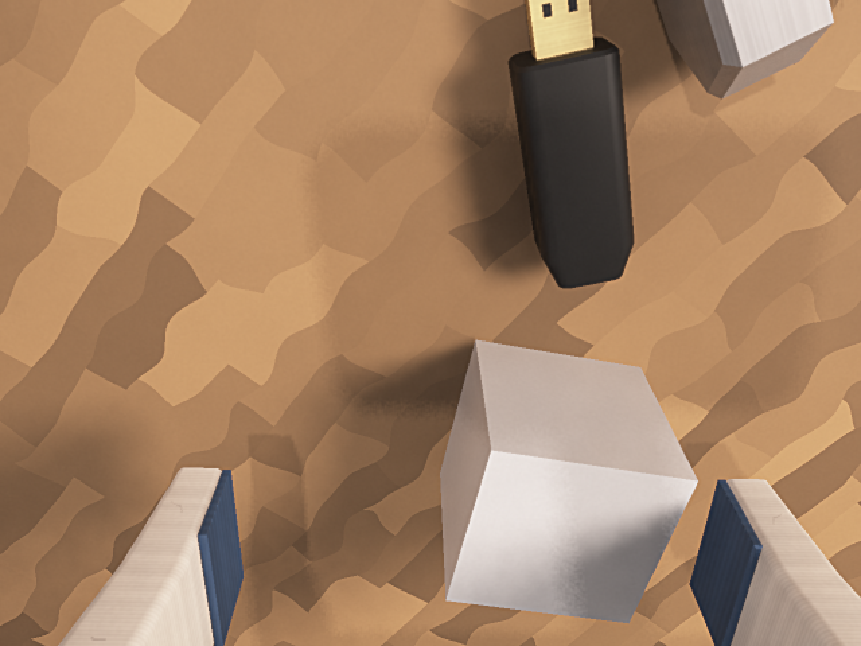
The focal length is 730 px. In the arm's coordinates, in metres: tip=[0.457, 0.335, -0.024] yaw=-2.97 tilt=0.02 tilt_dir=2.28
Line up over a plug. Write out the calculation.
Plug: at (573, 144)
Where the gripper would land: (461, 422)
Error right in the picture ≈ 0.011 m
Error up in the picture ≈ 0.060 m
Picture right, in the arm's axes = (cos(yaw), sin(yaw)) = (cos(-2.97), sin(-2.97)) = (-0.985, -0.171)
Picture up, in the arm's axes = (-sin(yaw), cos(yaw)) = (0.171, -0.985)
Move = error right · picture right + error up · picture up = 0.011 · (-0.985, -0.171) + 0.060 · (0.171, -0.985) = (-0.001, -0.061) m
New position = tip + move = (0.457, 0.335) + (-0.001, -0.061) = (0.456, 0.274) m
Distance to move = √((-0.001)² + (-0.061)²) = 0.061 m
Lined up already (within 0.02 m)? 0.061 ≥ 0.02, so no
